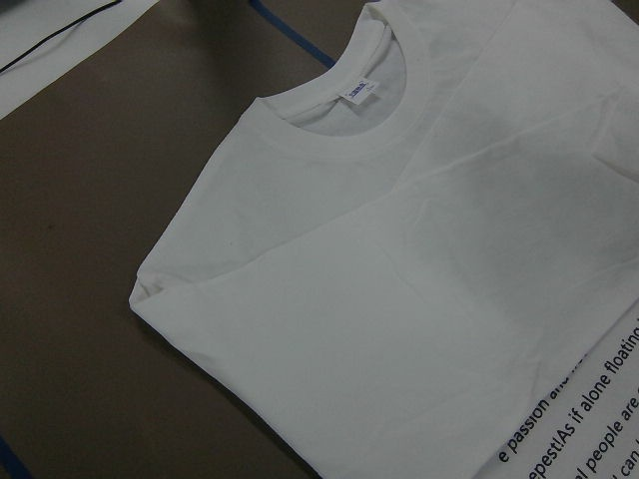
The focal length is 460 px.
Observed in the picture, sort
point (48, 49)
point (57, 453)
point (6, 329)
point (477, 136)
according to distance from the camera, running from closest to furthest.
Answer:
point (57, 453) < point (6, 329) < point (477, 136) < point (48, 49)

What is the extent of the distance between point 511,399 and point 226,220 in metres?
0.251

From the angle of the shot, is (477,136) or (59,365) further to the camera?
(477,136)

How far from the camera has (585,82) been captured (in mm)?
431

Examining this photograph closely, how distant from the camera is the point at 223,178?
0.388 m

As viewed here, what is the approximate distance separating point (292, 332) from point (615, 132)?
0.333 meters

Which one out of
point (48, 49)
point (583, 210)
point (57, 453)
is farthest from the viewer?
point (48, 49)

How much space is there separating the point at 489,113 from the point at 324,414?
0.294 m

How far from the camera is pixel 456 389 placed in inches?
12.91

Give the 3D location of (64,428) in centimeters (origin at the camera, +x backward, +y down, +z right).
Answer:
(-31.7, 12.8, -17.5)

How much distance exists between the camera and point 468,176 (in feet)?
1.291

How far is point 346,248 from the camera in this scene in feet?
1.205

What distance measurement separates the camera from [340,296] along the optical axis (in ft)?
1.159

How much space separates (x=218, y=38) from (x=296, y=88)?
94 mm

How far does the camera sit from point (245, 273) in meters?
0.358

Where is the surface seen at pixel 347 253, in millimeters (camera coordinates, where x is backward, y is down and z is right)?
(-366, 9, 22)

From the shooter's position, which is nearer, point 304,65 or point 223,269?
point 223,269

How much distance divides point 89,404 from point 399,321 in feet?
0.748

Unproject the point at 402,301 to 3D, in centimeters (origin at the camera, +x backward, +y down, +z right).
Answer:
(-35.2, 4.5, 6.3)

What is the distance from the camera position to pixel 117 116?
0.409 meters

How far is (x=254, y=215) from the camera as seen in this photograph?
376 mm

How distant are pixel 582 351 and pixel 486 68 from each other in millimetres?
264

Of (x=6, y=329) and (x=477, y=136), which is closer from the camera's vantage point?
(x=6, y=329)
